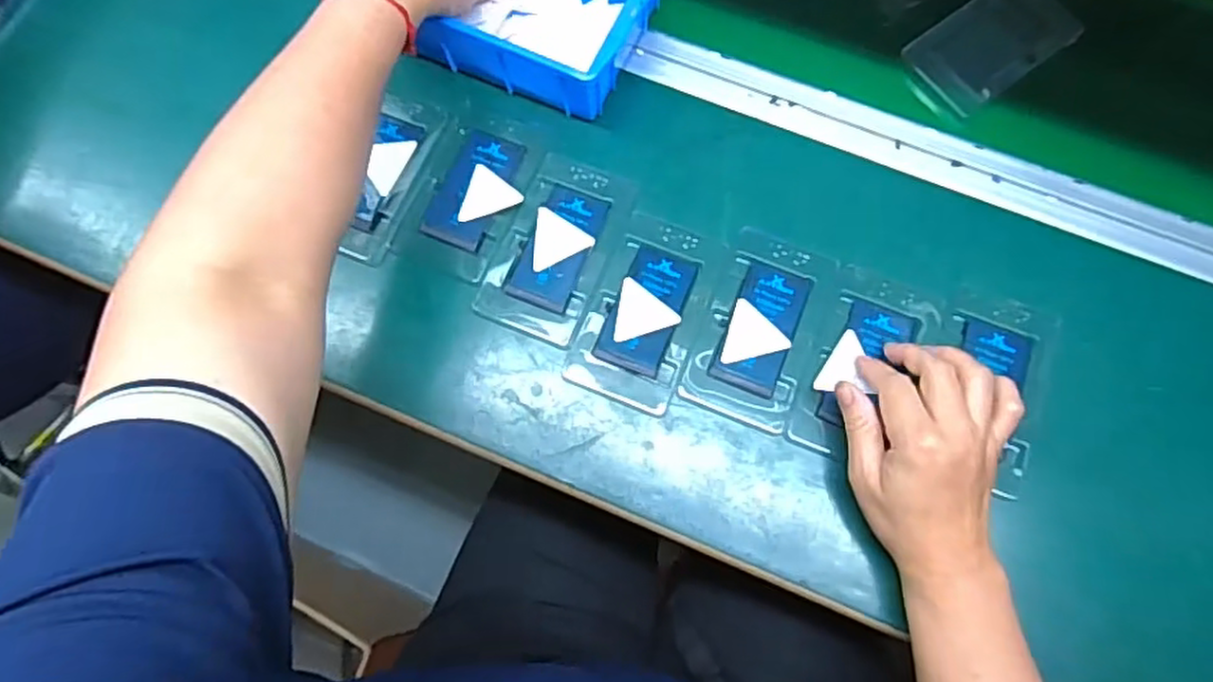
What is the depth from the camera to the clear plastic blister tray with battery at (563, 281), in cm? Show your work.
Opposite edges: (581, 165), (515, 332)
True span across the view ≈ 12.6 cm
Apparent span = √((581 − 515)² + (332 − 165)²) = 180 px
Focal length ≈ 710 px
Depth = focal length × true span ÷ apparent span = 710 × 12.6 ÷ 180 = 49.7 cm
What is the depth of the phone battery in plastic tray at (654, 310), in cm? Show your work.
Opposite edges: (680, 229), (609, 401)
True span across the view ≈ 12.6 cm
Apparent span = √((680 − 609)² + (401 − 229)²) = 186 px
Depth = focal length × true span ÷ apparent span = 710 × 12.6 ÷ 186 = 48.1 cm
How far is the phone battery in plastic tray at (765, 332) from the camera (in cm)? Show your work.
Opposite edges: (791, 245), (730, 420)
True span across the view ≈ 12.5 cm
Apparent span = √((791 − 730)² + (420 − 245)²) = 185 px
Depth = focal length × true span ÷ apparent span = 710 × 12.5 ÷ 185 = 48.0 cm
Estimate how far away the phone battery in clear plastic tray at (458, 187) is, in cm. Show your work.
Opposite edges: (508, 139), (449, 246)
True span across the view ≈ 8.7 cm
Apparent span = √((508 − 449)² + (246 − 139)²) = 122 px
Depth = focal length × true span ÷ apparent span = 710 × 8.7 ÷ 122 = 50.6 cm
